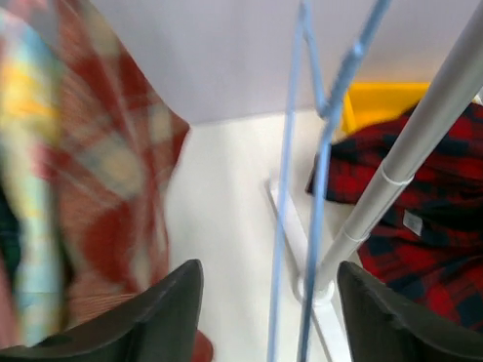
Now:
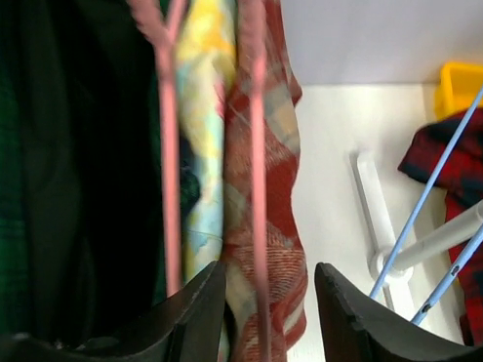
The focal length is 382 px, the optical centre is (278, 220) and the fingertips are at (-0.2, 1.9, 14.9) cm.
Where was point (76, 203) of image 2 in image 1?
out of view
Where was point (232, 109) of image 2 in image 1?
[55, 168]
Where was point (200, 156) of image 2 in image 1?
[19, 219]
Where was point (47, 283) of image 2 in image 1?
out of view
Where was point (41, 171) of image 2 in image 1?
out of view
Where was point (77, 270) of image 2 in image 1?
out of view
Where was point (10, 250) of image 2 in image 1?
out of view
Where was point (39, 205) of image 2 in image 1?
out of view
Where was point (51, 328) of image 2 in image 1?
out of view
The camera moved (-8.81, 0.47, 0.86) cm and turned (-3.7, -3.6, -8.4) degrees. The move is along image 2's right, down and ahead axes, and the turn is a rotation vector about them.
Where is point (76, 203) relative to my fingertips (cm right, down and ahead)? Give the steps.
Same point in image 1: out of view, so can't triangulate
Estimated depth ≈ 21.0 cm
Right of the camera = (x − centre x) × depth ÷ focal length = (76 − 278) × 21.0 ÷ 382 = -11.1 cm
Down from the camera = (y − centre y) × depth ÷ focal length = (203 − 220) × 21.0 ÷ 382 = -0.9 cm
Offset = (right, down, depth) − fingertips = (-11.1, -0.9, 21.0) − (-0.2, 1.9, 14.9) = (-10.9, -2.8, 6.1) cm
Would closing now pinch that exact spot? no
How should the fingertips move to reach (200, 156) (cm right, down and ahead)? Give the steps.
Same point in image 1: (19, 219)
Lens distortion: small
With the camera's turn undone = (19, 219) rotated by (3.7, 3.6, 8.4) degrees = (56, 160)
Disparity in x = 56 − 200 = -144 px
Pixels from centre = 56 − 278 = -222 px
Depth = (focal length × move right − pixels from centre × move ahead) ÷ disparity = (382 × (-8.81) − (-222) × 0.86) ÷ (-144) = (-3365.42 − (-190.92)) ÷ (-144) = -3174.5 ÷ (-144) = 22.0 cm
Right of the camera = (x − centre x) × depth ÷ focal length = (200 − 278) × 22.0 ÷ 382 = -4.5 cm
Down from the camera = (y − centre y) × depth ÷ focal length = (156 − 220) × 22.0 ÷ 382 = -3.7 cm
Offset = (right, down, depth) − fingertips = (-4.5, -3.7, 22.0) − (-0.2, 1.9, 14.9) = (-4.3, -5.6, 7.1) cm
Would closing now pinch that exact spot? no
